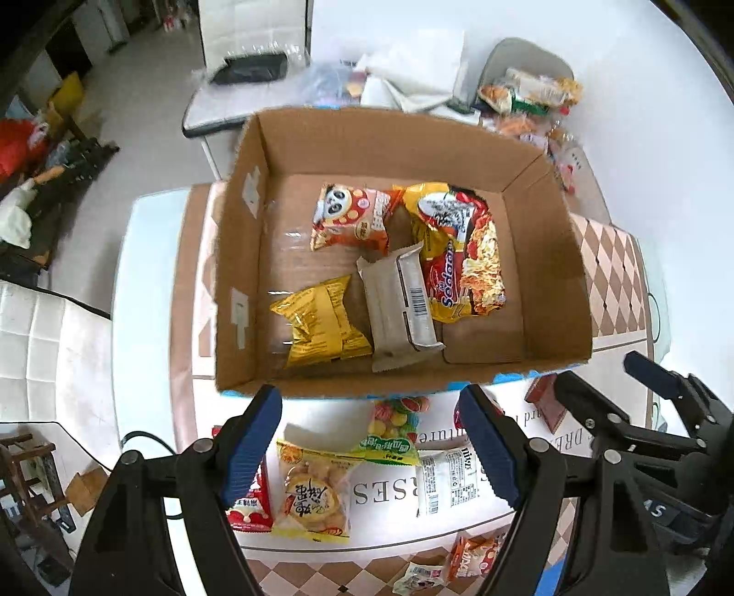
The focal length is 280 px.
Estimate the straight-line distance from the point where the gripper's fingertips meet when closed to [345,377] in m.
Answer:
0.121

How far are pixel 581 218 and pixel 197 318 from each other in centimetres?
60.3

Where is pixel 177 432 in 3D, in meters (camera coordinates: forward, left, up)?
(0.238, 0.212, -0.133)

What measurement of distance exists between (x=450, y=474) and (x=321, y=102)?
840mm

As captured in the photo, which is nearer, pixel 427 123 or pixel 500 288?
pixel 427 123

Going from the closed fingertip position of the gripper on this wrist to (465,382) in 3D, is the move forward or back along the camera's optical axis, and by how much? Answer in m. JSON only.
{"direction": "forward", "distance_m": 0.049}

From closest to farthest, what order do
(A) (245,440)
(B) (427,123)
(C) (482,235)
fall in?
1. (A) (245,440)
2. (B) (427,123)
3. (C) (482,235)

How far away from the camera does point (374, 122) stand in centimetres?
22.3

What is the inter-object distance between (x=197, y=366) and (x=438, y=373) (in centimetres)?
24.5

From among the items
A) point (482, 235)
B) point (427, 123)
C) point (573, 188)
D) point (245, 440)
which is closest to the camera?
point (245, 440)

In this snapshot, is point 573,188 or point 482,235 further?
point 573,188

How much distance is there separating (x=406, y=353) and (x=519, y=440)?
176 millimetres

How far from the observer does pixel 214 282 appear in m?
0.170

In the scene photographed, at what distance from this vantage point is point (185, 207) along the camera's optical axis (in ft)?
0.913

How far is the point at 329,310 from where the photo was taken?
245 mm

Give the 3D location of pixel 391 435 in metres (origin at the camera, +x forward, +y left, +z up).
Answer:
(0.248, -0.021, -0.118)

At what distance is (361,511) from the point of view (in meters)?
0.256

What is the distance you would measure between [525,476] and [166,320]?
0.337 meters

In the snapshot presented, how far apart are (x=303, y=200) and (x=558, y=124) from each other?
954 millimetres

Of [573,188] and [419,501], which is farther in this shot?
[573,188]

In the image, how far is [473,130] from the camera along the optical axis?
23.0 centimetres

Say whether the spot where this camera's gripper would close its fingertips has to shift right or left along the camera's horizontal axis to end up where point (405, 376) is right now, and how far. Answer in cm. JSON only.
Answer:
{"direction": "right", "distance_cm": 3.3}

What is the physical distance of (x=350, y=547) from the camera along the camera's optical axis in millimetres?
245

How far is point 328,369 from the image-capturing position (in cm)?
26.6

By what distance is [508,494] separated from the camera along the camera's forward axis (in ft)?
0.207

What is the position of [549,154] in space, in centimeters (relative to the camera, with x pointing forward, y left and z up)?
(71.9, -62.8, 54.7)

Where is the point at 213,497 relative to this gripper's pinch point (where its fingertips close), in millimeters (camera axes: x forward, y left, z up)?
(-78, 40, -13)
